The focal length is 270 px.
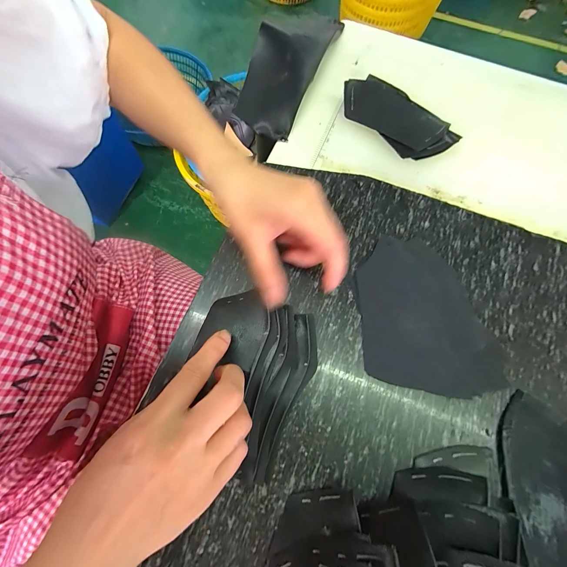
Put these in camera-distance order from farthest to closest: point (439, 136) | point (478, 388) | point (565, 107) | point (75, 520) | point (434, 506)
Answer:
point (565, 107) → point (439, 136) → point (478, 388) → point (434, 506) → point (75, 520)

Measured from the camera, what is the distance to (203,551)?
0.625 feet

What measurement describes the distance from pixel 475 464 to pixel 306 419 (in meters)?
0.13

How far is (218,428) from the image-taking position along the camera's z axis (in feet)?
0.54

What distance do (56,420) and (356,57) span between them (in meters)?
0.59

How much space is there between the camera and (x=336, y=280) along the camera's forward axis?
0.22 metres

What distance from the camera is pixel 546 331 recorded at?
24.9 cm

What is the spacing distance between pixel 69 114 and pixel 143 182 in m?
1.15

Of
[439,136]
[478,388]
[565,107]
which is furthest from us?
[565,107]

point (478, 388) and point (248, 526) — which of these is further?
point (478, 388)

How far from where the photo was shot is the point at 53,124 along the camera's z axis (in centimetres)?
21.0

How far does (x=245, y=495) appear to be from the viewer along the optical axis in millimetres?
202

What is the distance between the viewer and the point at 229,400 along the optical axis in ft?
0.55

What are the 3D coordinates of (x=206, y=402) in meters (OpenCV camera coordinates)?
(-0.047, 0.073, 0.166)

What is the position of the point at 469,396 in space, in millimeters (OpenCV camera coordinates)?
(156, 94, 227)

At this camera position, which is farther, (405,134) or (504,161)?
(504,161)

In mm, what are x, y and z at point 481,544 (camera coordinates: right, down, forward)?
(120, 159, 165)

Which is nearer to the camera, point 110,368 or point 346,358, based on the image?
point 346,358

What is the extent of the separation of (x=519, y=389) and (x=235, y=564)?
0.26m

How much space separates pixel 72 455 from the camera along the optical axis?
0.29 metres

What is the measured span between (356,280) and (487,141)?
33.3 centimetres

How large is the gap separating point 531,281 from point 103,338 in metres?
0.47

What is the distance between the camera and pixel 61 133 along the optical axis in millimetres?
220
